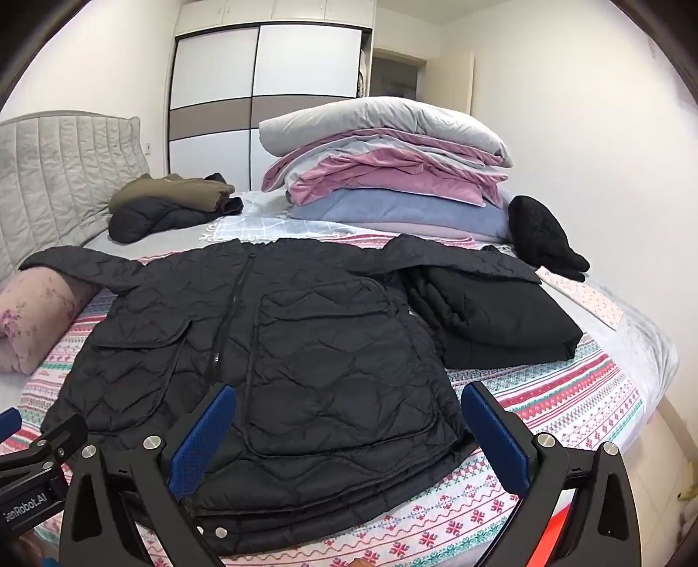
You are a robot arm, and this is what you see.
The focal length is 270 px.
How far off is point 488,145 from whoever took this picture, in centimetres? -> 77.5
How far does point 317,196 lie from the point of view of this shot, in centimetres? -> 83.7
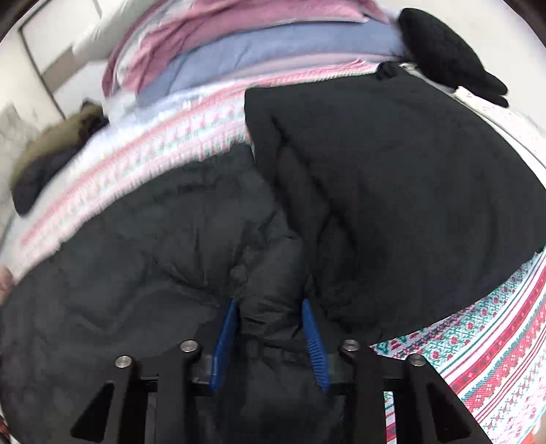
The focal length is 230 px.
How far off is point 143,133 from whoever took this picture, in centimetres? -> 45.1
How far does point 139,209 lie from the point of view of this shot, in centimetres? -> 17.9
